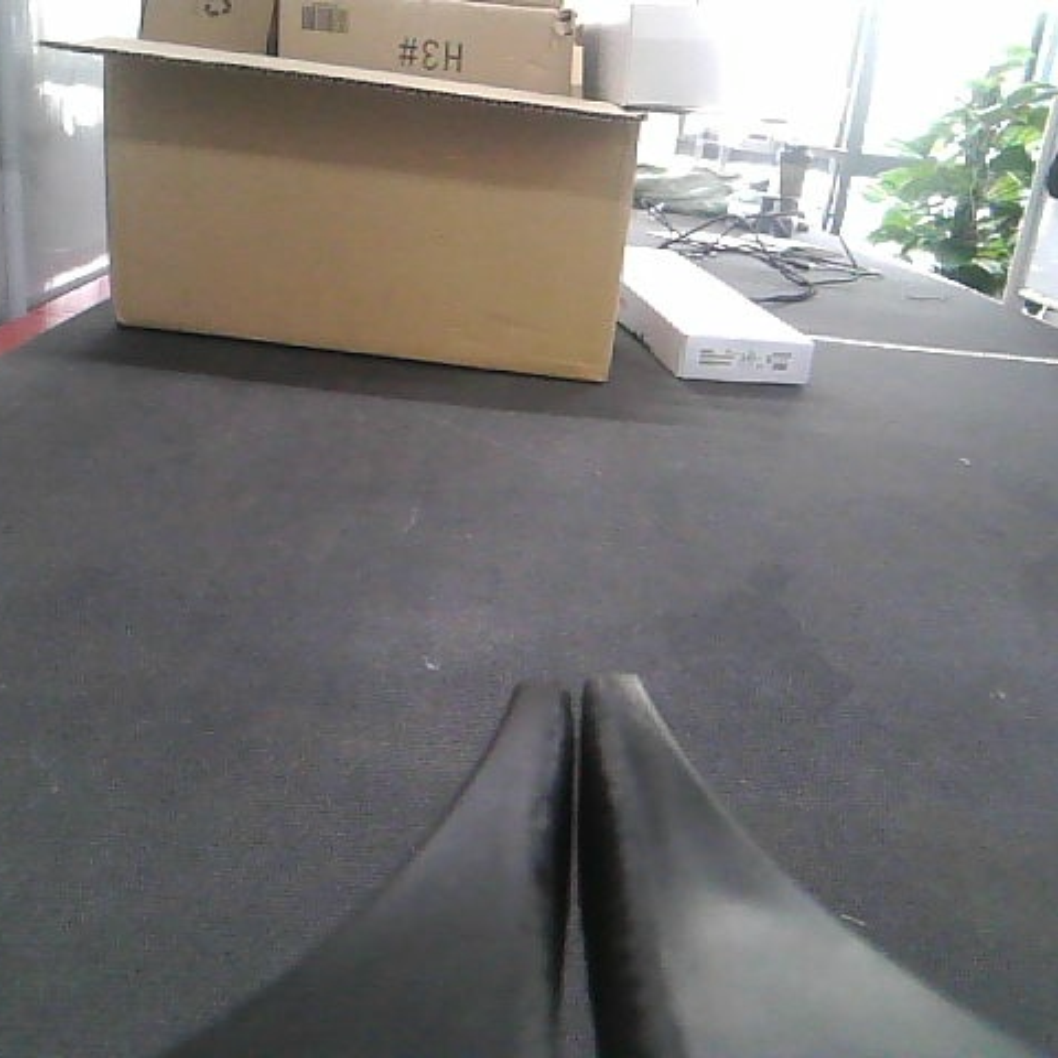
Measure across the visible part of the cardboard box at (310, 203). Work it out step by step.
Physical size ≈ 44.4 cm
Endpoints: (108, 179), (625, 242)
Size in the image = √((625 − 108)² + (242 − 179)²) = 521 px
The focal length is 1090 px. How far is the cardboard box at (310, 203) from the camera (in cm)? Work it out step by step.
Distance = focal length × physical size / size in the image = 1090 × 44.4 / 521 = 92.9 cm
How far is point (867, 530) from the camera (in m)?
0.730
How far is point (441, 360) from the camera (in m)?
0.998
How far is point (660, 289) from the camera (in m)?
1.252
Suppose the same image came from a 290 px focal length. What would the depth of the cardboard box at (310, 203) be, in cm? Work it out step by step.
Distance = focal length × physical size / size in the image = 290 × 44.4 / 521 = 24.7 cm
